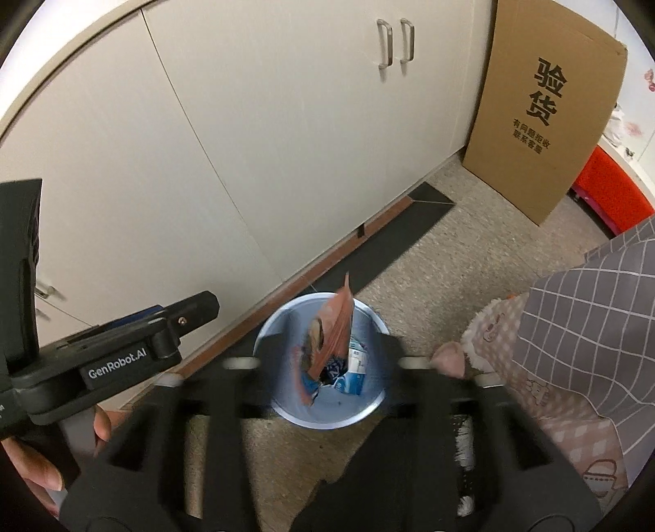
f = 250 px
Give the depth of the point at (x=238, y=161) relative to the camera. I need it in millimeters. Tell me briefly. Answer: About 345 mm from the camera.
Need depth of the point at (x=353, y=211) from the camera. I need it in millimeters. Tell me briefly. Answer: Maybe 677 mm.
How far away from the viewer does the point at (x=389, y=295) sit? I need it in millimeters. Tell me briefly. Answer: 709 mm from the camera.
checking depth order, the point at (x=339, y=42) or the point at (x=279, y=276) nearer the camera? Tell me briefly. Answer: The point at (x=339, y=42).
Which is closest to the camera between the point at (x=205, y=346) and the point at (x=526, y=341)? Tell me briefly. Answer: It looks like the point at (x=526, y=341) is nearer.
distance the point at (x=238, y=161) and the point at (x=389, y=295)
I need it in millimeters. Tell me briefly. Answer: Close to 546 mm.
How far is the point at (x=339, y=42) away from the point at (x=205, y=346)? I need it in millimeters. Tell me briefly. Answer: 789 mm or so.
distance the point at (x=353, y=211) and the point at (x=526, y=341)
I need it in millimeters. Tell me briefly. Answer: About 523 mm, straight-line.
